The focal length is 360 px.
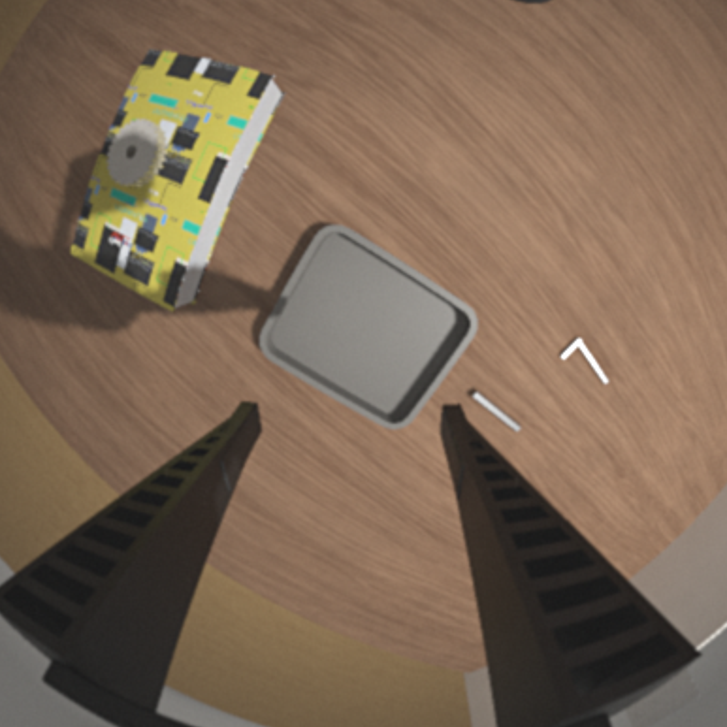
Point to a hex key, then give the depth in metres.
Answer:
(586, 355), 0.260 metres

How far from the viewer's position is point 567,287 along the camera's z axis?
9.73 inches

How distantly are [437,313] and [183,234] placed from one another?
0.632 feet

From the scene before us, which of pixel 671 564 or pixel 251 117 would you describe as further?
pixel 671 564

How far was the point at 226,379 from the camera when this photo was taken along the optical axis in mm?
286

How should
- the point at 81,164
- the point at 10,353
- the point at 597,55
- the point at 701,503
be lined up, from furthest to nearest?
the point at 701,503 > the point at 10,353 > the point at 81,164 > the point at 597,55

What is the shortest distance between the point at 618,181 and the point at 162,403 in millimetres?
449

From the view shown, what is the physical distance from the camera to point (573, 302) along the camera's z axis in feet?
0.822

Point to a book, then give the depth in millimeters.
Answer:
[191, 181], 204 millimeters

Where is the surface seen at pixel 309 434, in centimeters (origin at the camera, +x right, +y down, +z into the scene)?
(-4.6, 6.0, 29.8)

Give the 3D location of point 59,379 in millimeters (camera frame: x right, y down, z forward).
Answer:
(-343, 27, 301)

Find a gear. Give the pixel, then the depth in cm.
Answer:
[145, 155], 18.6 cm

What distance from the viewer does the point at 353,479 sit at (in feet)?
1.024

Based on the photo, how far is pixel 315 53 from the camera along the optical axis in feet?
0.644

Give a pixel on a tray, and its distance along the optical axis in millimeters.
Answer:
(366, 328), 263 millimeters

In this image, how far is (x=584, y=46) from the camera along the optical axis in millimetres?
173

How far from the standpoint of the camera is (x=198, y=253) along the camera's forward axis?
0.767 feet

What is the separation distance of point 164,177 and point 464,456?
0.837 feet

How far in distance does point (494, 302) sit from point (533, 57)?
0.211 metres

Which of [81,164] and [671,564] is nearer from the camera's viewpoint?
[81,164]

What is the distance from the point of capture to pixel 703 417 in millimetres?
282
